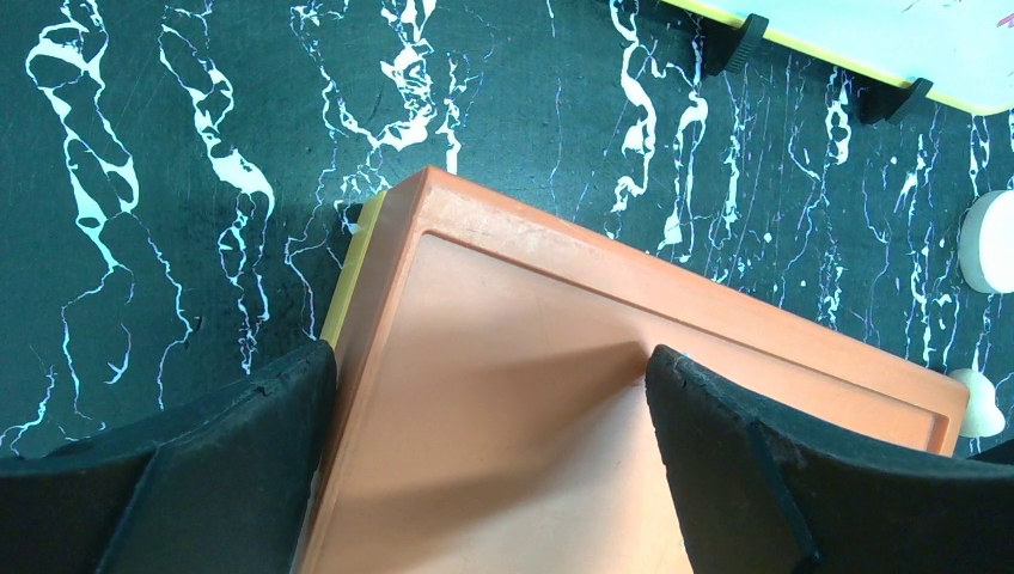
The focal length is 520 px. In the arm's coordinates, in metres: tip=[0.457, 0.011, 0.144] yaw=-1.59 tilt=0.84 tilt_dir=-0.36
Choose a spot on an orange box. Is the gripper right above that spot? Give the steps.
Orange box: pixel (501, 316)
Spot straight below the gripper: (489, 353)
Error right in the image ≈ -0.002 m
Error up in the image ≈ 0.013 m
Image right, in the arm's axes = (cos(yaw), sin(yaw)) = (cos(-1.59), sin(-1.59)) = (-0.019, -1.000)
Image up, in the arm's axes = (-sin(yaw), cos(yaw)) = (1.000, -0.019)
Move = error right * image right + error up * image up = -0.002 * (-0.019, -1.000) + 0.013 * (1.000, -0.019) = (0.013, 0.002) m
Goal = tip + move = (0.457, 0.011) + (0.013, 0.002) = (0.470, 0.013) m
Distance to move = sqrt(0.013^2 + 0.002^2) = 0.013 m
Lined up (within 0.02 m)? 0.013 < 0.02, so yes
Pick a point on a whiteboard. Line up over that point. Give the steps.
Whiteboard: pixel (899, 41)
Spot straight below the gripper: (489, 353)
Error right in the image ≈ 0.295 m
Error up in the image ≈ 0.155 m
Image right, in the arm's axes = (cos(yaw), sin(yaw)) = (cos(-1.59), sin(-1.59)) = (-0.019, -1.000)
Image up, in the arm's axes = (-sin(yaw), cos(yaw)) = (1.000, -0.019)
Move = error right * image right + error up * image up = 0.295 * (-0.019, -1.000) + 0.155 * (1.000, -0.019) = (0.149, -0.298) m
Goal = tip + move = (0.457, 0.011) + (0.149, -0.298) = (0.606, -0.287) m
Distance to move = sqrt(0.149^2 + (-0.298)^2) = 0.333 m
Lined up before the move (within 0.02 m)? 0.333 >= 0.02, so no
